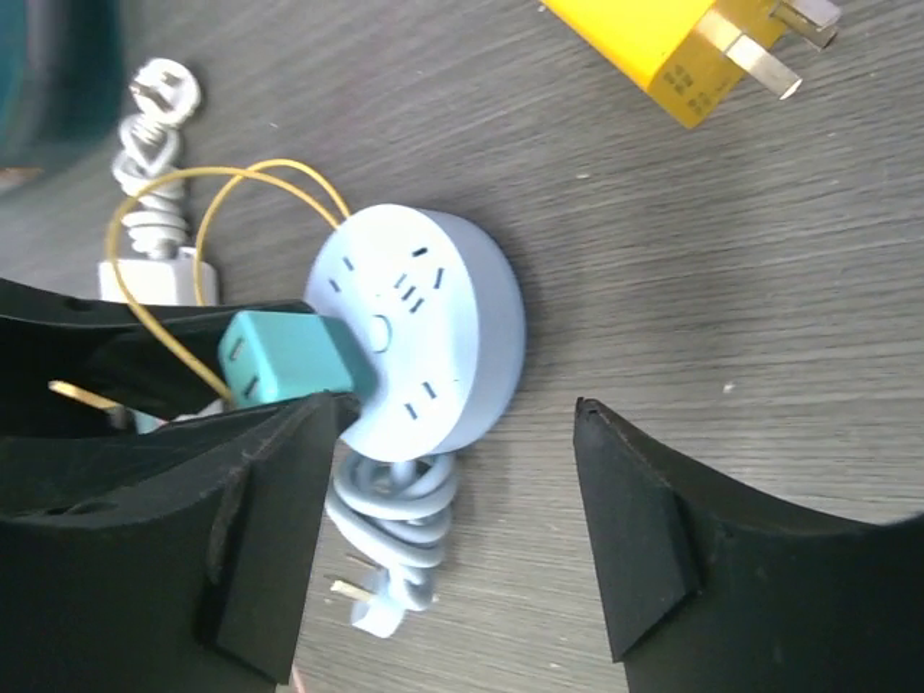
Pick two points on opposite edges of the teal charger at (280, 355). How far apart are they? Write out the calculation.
Real size ≈ 5.1 cm
Edges: (220, 361), (359, 349)
Size in pixels = √((359 − 220)² + (361 − 349)²) = 140 px
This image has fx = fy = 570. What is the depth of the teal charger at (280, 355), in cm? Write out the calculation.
Distance from the camera = focal length × real size / size in pixels = 570 × 5.1 / 140 = 20.8 cm
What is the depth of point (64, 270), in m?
0.45
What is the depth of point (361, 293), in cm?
22.3
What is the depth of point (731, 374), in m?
0.19
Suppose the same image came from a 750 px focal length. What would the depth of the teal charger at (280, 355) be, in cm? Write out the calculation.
Distance from the camera = focal length × real size / size in pixels = 750 × 5.1 / 140 = 27.3 cm
